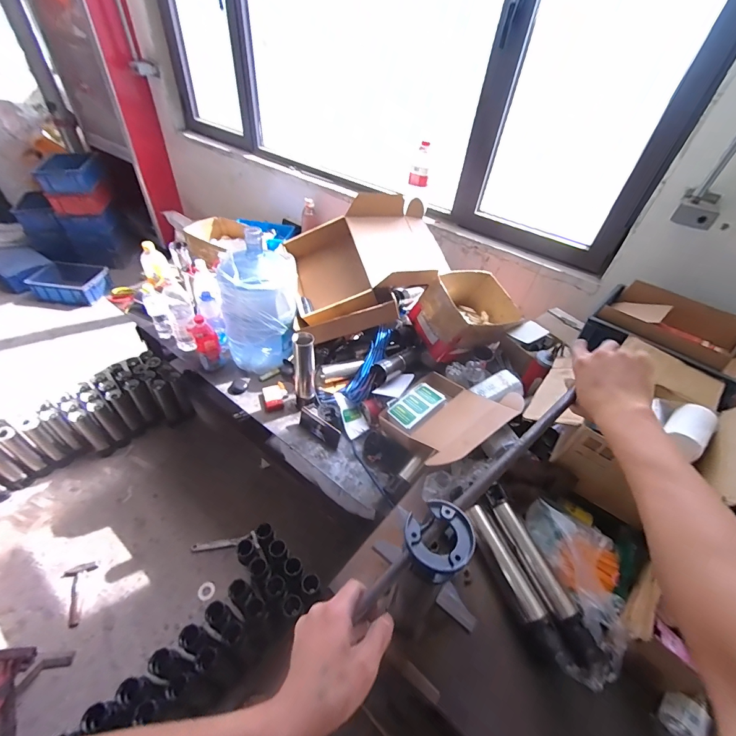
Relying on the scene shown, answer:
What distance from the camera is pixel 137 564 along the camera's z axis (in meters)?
1.43

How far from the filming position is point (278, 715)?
28.6cm

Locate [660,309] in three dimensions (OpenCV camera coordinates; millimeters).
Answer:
(891, -178, 1080)

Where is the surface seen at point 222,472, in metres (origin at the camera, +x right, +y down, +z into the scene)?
(-0.713, 0.510, 1.732)

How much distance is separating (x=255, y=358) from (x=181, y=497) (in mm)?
828

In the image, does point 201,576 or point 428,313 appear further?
point 201,576

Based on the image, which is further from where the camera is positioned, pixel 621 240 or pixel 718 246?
pixel 621 240

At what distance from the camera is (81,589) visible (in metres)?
1.33

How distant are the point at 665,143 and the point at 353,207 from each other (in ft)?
3.39

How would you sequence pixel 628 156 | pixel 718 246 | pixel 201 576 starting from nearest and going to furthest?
pixel 718 246, pixel 628 156, pixel 201 576

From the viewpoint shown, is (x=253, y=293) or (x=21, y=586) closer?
(x=253, y=293)

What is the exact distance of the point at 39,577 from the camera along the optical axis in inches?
53.11

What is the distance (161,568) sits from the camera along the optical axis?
1431 mm

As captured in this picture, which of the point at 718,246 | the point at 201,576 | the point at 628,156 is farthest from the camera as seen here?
the point at 201,576

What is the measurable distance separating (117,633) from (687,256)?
2.36 metres

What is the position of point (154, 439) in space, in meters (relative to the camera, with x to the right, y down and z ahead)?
(-1.080, 0.361, 1.789)

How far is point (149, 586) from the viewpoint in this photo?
1386 millimetres

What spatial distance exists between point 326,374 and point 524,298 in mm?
957

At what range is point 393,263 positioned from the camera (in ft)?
4.50

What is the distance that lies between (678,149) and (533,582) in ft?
4.36

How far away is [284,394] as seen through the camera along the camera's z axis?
4.233 ft

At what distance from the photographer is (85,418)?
1.59m

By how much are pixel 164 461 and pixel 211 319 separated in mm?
823
